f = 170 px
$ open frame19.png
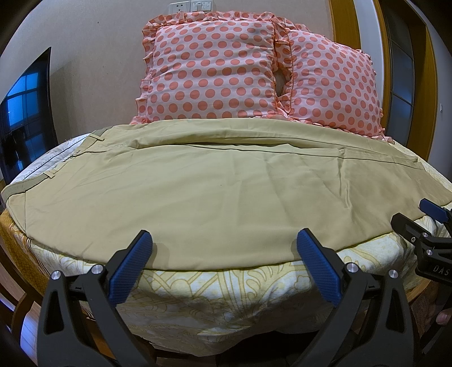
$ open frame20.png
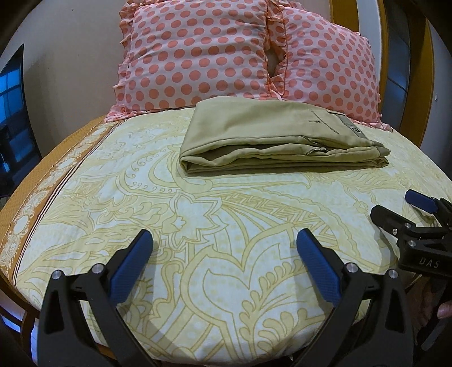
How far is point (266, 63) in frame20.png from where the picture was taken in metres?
0.419 metres.

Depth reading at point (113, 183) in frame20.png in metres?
0.160 metres.

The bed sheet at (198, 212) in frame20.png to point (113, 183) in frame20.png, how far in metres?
0.106 metres.

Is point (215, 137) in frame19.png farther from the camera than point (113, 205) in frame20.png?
Yep.

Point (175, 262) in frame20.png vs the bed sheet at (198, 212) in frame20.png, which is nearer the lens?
Point (175, 262) in frame20.png.

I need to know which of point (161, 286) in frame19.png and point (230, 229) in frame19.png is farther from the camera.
Point (230, 229) in frame19.png.

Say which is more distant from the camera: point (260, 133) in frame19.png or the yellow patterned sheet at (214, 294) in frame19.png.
Point (260, 133) in frame19.png.

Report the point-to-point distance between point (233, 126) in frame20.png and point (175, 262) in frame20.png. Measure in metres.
0.189 metres.

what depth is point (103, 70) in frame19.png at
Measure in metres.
0.478 metres.

